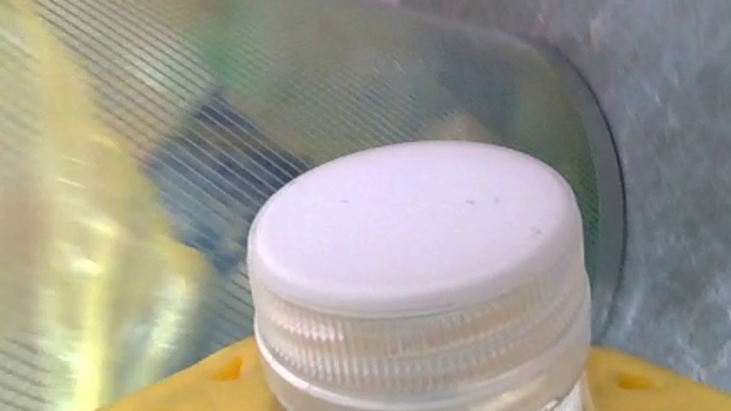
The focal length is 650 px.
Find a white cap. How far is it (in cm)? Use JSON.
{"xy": [418, 274], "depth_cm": 6.5}
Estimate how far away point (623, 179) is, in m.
0.307
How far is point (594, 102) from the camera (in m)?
0.321
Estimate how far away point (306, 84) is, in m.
0.229
